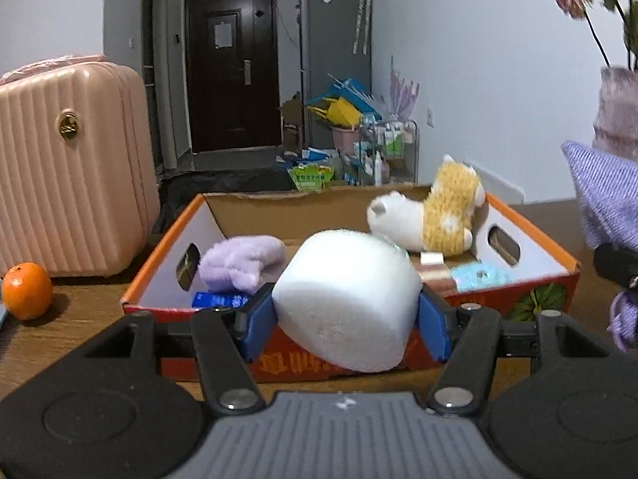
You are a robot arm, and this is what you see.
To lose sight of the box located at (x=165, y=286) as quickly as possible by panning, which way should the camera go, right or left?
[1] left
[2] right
2
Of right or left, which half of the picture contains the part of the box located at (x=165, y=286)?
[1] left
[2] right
1
